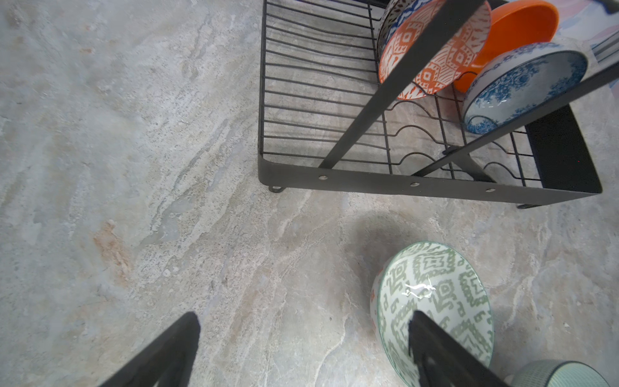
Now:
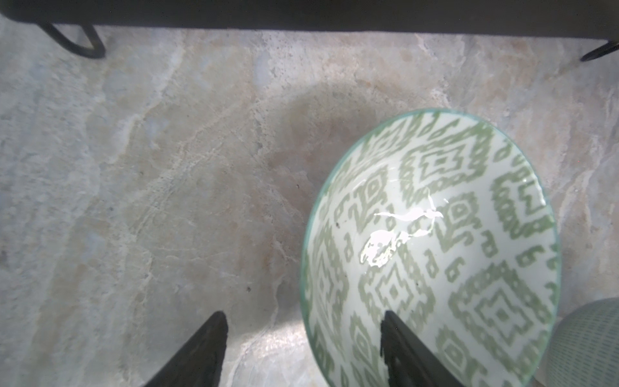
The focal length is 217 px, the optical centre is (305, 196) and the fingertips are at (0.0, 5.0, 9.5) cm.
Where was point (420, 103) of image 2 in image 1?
[423, 225]
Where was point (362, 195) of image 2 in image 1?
[393, 273]
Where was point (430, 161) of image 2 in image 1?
[428, 260]
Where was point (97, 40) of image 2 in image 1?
[281, 187]
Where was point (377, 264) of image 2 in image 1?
[400, 314]
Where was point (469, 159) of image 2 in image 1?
[447, 263]
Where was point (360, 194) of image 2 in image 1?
[392, 273]
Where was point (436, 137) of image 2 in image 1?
[430, 251]
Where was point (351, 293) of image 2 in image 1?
[387, 328]
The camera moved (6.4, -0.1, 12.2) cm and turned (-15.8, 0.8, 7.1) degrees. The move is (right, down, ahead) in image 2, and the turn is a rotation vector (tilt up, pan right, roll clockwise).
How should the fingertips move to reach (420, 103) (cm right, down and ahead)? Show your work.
In image 1: (423, 225)
Lens distortion: small, but non-square pixels can throw off triangulation
Estimated depth ≈ 14.9 cm
Right of the camera ≈ 8.0 cm
Down from the camera ≈ -6.1 cm
Offset = (right, down, depth) − fingertips = (8.0, -6.1, 14.9) − (0.0, 5.0, 9.5) = (8.0, -11.1, 5.4) cm
Between the fingers? no
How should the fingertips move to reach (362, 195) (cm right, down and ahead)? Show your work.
In image 1: (393, 273)
Lens distortion: small
Corrected for the turn = (393, 273) rotated by (15.8, -0.8, -7.1) degrees = (390, 200)
Shift in x = 390 − 362 = 28 px
Pixels from centre = 390 − 305 = 85 px
Depth = (focal length × move right − pixels from centre × move ahead) / shift = (217 × 6.4 − 85 × 12.2) / 28 = (1388.8 − 1037) / 28 = 351.8 / 28 = 12.6 cm
Right of the camera = (x − centre x) × depth / focal length = (362 − 305) × 12.6 / 217 = 3.3 cm
Down from the camera = (y − centre y) × depth / focal length = (195 − 196) × 12.6 / 217 = -0.1 cm
Offset = (right, down, depth) − fingertips = (3.3, -0.1, 12.6) − (0.0, 5.0, 9.5) = (3.3, -5.1, 3.1) cm
Between the fingers? no
